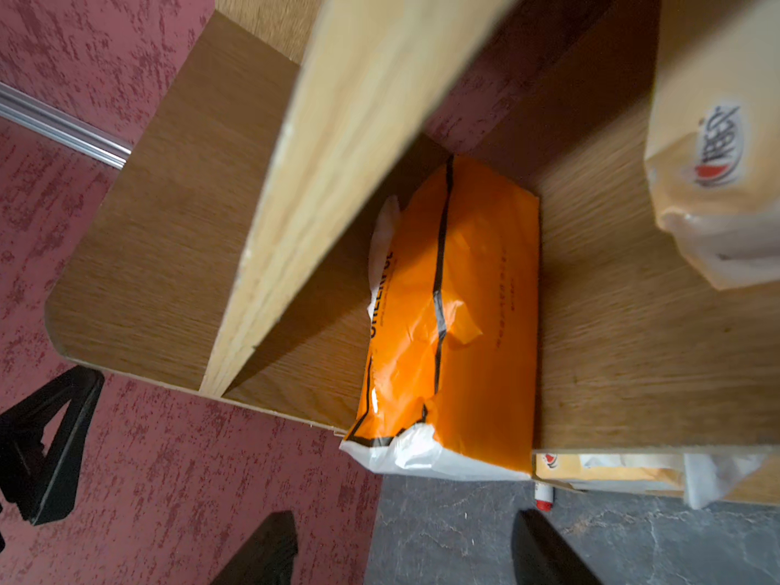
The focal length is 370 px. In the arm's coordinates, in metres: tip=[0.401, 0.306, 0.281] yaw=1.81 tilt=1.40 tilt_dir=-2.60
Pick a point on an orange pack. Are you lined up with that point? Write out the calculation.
Orange pack: pixel (450, 380)
Spot straight below the gripper: (637, 579)
Gap right in the picture ≈ -0.014 m
Gap up in the picture ≈ 0.065 m
Picture right, in the arm's axes = (cos(yaw), sin(yaw)) = (cos(1.81), sin(1.81)) = (-0.237, 0.972)
Picture up, in the arm's axes = (-sin(yaw), cos(yaw)) = (-0.972, -0.237)
Move = gap right × picture right + gap up × picture up = -0.014 × (-0.237, 0.972) + 0.065 × (-0.972, -0.237) = (-0.060, -0.029) m
New position = tip + move = (0.401, 0.306) + (-0.060, -0.029) = (0.341, 0.277) m
Length of the move = √((-0.060)² + (-0.029)²) = 0.067 m
Lined up (within 0.02 m)? 0.067 ≥ 0.02, so no
